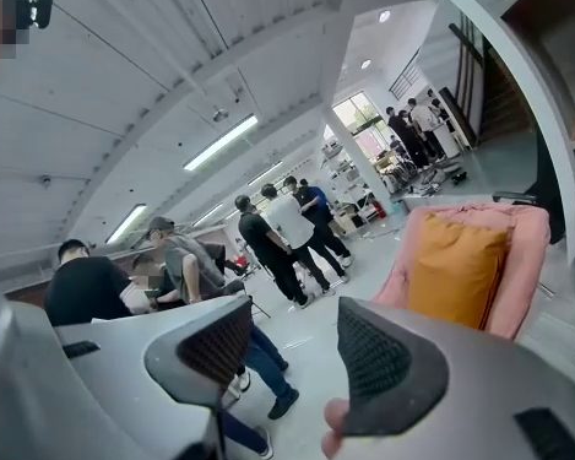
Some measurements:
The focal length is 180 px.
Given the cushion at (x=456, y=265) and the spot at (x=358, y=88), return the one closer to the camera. The cushion at (x=456, y=265)
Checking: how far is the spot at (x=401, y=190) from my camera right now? Approximately 3.34 m
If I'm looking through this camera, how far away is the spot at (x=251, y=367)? Approximately 1.20 m
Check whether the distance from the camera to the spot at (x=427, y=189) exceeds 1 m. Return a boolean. True
